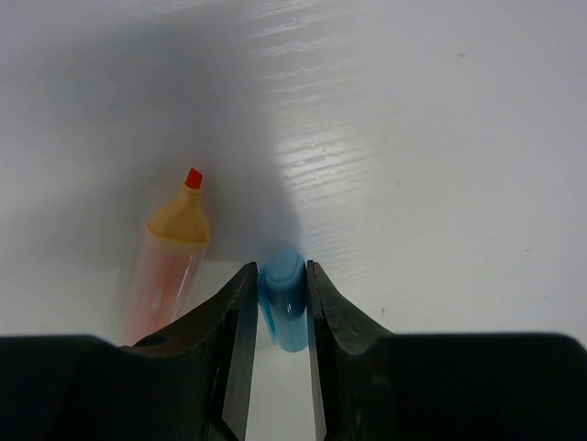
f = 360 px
Estimate how far from the lens the spot at (x=94, y=198) is.
130 millimetres.
What's the straight distance from the spot at (x=47, y=292) over to the spot at (x=205, y=47)?
116 millimetres
Which is nearer to the camera, would you say: the spot at (x=47, y=292) or the spot at (x=205, y=47)?
the spot at (x=205, y=47)
Camera-to-spot at (x=60, y=47) range?
Its depth is about 104 millimetres.
Guess how far the spot at (x=542, y=196) is from the lens.
The spot at (x=542, y=196) sits about 182 millimetres away.
Guess how far the spot at (x=419, y=24) is from the lens.
It's about 123 millimetres away.
